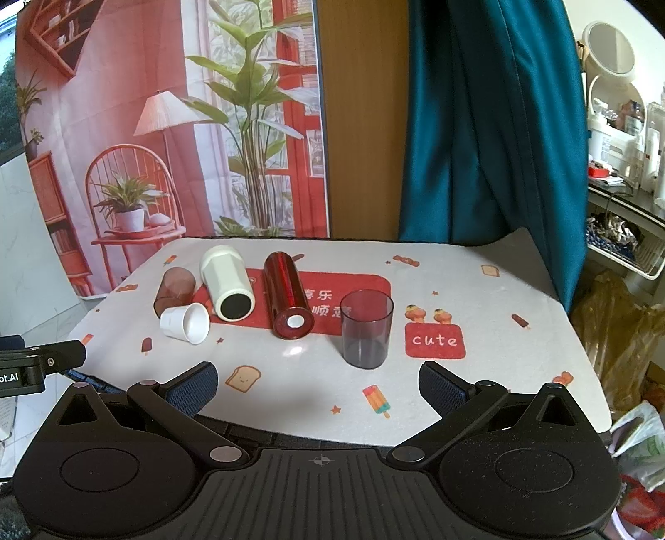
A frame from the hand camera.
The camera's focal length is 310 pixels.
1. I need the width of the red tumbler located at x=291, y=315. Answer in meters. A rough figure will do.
0.06 m.
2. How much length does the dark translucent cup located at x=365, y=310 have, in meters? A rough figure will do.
0.11 m.
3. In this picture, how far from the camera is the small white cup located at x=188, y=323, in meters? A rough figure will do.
0.46 m.
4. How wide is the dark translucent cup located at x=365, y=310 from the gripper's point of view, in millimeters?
63 mm.
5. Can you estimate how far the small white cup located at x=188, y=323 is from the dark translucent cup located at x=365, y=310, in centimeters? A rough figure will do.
27 cm.
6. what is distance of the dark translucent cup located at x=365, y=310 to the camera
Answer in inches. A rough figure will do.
16 in.
